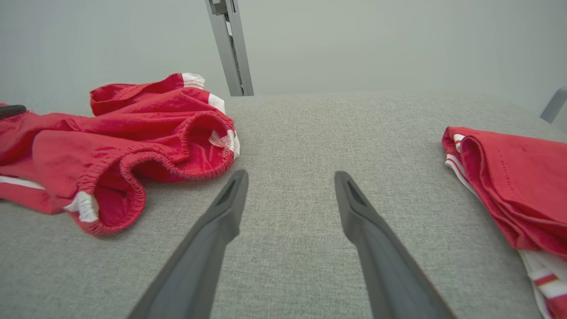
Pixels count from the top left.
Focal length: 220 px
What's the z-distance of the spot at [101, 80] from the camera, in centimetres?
68.2

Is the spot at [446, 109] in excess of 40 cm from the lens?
no

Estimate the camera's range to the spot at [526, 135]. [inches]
9.5

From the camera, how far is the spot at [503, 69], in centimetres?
58.6

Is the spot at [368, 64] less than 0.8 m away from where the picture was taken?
yes

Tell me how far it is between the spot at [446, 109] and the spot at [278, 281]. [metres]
0.306

